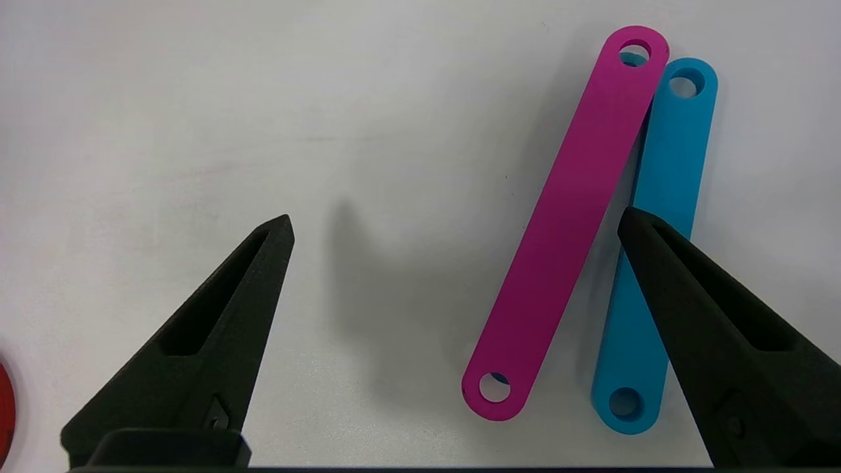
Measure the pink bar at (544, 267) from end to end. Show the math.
Physical size ~ 13.0 cm
Edge pixels: (482, 416), (646, 27)
Apparent size = sqrt((646 - 482)**2 + (416 - 27)**2) = 422 px
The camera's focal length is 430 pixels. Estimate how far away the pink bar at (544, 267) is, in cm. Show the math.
Distance from the camera = focal length * physical size / apparent size = 430 * 13.0 / 422 = 13.2 cm
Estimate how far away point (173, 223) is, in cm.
17.3
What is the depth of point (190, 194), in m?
0.173
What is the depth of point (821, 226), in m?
0.128
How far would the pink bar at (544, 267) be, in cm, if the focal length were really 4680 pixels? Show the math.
Distance from the camera = focal length * physical size / apparent size = 4680 * 13.0 / 422 = 144.2 cm
